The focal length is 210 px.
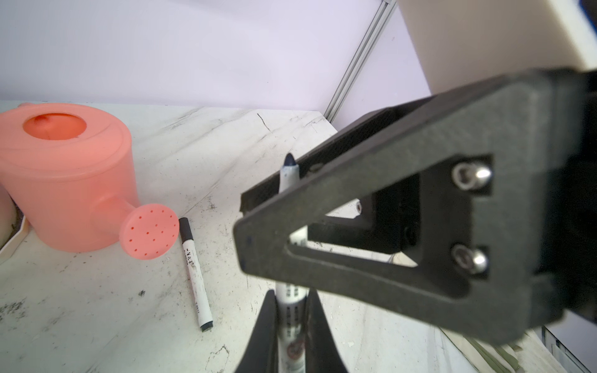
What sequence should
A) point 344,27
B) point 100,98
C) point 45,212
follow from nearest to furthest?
point 45,212
point 100,98
point 344,27

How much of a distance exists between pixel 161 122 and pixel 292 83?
0.355 metres

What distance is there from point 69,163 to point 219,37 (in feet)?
1.180

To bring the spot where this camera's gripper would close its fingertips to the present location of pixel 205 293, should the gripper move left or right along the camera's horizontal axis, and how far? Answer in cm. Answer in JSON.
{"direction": "left", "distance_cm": 10.3}

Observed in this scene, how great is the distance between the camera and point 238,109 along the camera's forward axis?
1.799 feet

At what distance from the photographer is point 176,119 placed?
1.420ft

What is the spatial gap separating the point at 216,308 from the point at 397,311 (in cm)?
25.1

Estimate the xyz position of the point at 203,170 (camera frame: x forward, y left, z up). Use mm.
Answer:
(378, 161, 22)

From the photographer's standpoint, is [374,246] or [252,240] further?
[374,246]

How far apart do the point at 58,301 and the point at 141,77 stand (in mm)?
351

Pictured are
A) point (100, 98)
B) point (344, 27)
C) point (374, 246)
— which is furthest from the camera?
point (344, 27)

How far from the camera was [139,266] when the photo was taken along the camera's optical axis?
0.816 ft

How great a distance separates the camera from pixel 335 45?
598mm

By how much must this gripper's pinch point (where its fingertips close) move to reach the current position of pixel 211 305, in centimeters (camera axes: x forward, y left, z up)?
(15.9, 9.7, -8.7)

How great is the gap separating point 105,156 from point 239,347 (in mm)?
231

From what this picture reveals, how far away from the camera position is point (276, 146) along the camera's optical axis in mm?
514

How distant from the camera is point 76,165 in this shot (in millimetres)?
174

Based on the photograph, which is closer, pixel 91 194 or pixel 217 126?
pixel 91 194

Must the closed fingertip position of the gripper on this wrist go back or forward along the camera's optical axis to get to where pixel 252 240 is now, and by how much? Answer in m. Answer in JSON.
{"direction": "back", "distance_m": 0.032}

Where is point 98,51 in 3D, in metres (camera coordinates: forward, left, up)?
(0.335, 0.312, 0.198)

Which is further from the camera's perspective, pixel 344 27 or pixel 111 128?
pixel 344 27

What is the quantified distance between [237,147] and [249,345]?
42.4 cm

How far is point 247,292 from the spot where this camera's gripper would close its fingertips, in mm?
211

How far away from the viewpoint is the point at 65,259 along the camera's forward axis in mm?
226

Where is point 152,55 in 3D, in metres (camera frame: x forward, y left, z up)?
(0.379, 0.253, 0.217)

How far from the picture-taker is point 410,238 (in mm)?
101

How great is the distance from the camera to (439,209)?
60mm
